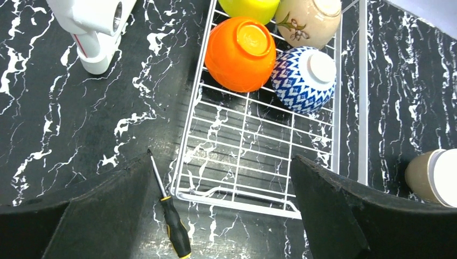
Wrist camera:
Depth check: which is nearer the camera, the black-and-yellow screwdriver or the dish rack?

the black-and-yellow screwdriver

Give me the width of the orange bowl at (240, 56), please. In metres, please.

around 0.099m

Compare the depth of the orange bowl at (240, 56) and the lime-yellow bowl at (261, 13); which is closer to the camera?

the orange bowl

